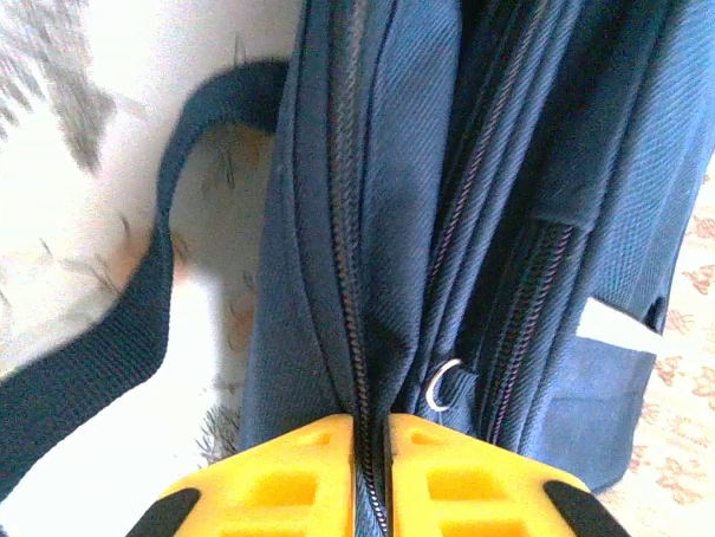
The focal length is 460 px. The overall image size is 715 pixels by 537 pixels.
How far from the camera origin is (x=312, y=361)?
0.305 feet

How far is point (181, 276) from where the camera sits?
0.381ft

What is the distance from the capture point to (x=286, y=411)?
0.323ft

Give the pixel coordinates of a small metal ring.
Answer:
[443,383]

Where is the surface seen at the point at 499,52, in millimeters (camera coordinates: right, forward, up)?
(29, 93, 44)

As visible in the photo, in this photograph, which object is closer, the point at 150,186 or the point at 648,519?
the point at 150,186

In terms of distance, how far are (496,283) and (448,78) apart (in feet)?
0.149

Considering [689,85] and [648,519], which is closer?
[689,85]

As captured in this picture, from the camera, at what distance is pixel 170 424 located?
0.128 m

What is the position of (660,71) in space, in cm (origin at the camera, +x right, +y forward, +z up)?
(6.5, 9.7, 4.2)

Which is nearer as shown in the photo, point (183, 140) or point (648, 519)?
point (183, 140)

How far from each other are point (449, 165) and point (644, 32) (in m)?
0.051

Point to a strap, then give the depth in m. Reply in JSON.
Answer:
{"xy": [110, 348], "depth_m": 0.106}

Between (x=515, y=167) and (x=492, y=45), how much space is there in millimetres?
26

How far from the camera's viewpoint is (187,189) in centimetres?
11.0

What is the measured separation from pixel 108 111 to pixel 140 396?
6.9 centimetres

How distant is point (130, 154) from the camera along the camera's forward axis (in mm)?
98

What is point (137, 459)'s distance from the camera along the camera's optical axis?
12.3 centimetres

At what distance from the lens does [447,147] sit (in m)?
0.098
